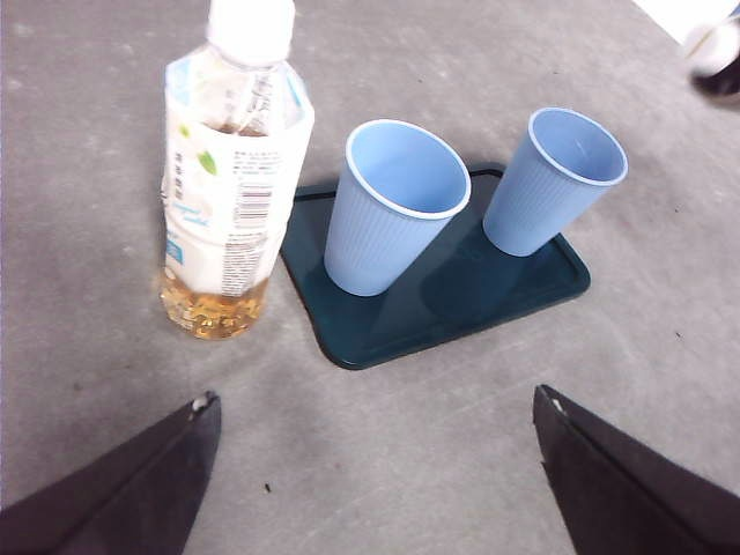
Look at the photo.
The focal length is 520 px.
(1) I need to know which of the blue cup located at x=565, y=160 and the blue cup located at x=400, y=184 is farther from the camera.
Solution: It's the blue cup located at x=565, y=160.
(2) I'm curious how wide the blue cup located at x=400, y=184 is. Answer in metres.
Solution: Something like 0.072 m.
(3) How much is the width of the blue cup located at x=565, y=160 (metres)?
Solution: I'd put it at 0.071 m.
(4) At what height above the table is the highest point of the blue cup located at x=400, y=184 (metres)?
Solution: It reaches 0.110 m.
